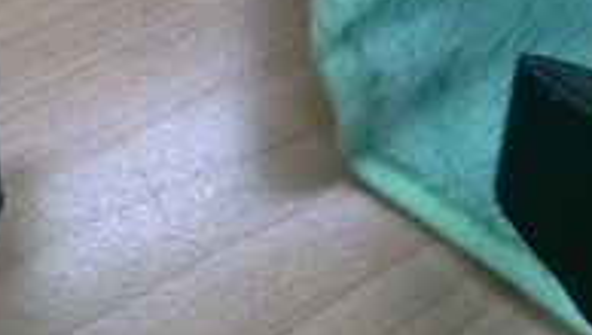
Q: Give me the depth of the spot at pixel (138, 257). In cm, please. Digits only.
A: 10.9
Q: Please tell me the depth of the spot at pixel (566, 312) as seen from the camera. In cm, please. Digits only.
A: 12.1
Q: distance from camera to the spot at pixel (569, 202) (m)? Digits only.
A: 0.088
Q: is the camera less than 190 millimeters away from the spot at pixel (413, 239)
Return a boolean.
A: true
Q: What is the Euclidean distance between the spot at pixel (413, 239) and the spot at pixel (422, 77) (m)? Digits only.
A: 0.029
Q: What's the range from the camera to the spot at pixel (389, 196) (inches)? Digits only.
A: 4.7
